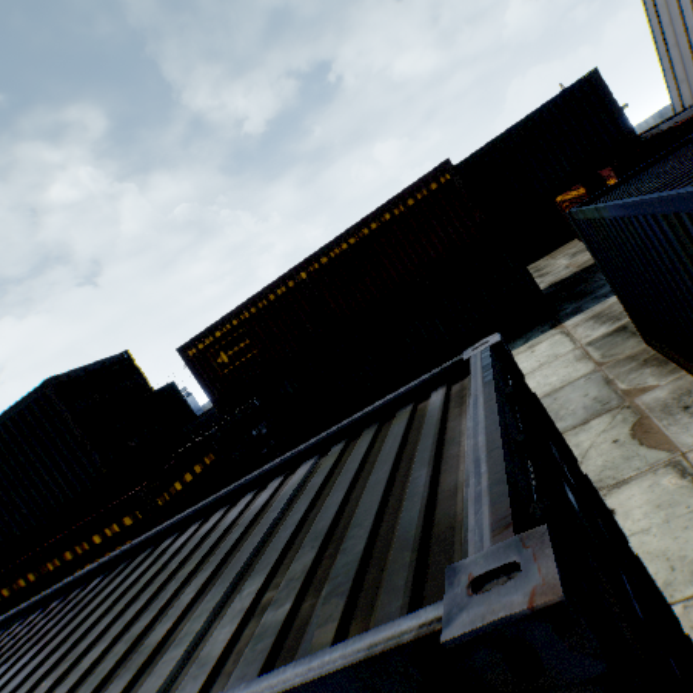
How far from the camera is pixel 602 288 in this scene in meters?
14.7

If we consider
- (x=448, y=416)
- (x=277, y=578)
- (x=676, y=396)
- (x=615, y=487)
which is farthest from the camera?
(x=676, y=396)

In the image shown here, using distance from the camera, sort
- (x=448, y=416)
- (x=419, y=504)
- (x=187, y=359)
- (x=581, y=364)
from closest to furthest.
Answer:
(x=419, y=504), (x=448, y=416), (x=581, y=364), (x=187, y=359)

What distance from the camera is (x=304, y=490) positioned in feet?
10.8

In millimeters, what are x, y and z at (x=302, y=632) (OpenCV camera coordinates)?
(-144, 974, 1737)

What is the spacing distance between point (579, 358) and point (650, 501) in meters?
5.71

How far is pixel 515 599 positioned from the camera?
1.05 metres

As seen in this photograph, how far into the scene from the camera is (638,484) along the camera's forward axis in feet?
19.5

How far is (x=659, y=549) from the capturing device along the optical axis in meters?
4.91

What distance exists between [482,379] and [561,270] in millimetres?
21176

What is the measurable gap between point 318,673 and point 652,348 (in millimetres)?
9685

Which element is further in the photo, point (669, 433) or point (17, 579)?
point (17, 579)

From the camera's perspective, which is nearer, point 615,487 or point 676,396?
point 615,487

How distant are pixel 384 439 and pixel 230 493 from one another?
64.0 inches

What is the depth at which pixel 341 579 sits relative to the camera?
1855 mm

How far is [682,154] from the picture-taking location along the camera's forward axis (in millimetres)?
7378

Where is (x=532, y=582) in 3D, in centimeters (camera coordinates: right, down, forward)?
(40, 51, 107)

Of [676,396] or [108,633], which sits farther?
[676,396]

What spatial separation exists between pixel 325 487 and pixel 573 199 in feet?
74.7

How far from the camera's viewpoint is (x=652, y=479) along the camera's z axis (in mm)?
5873

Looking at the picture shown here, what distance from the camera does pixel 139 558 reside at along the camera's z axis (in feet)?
14.4

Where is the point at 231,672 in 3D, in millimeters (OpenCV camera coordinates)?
(-393, 1133, 1789)

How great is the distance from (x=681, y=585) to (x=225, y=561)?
4.11 meters
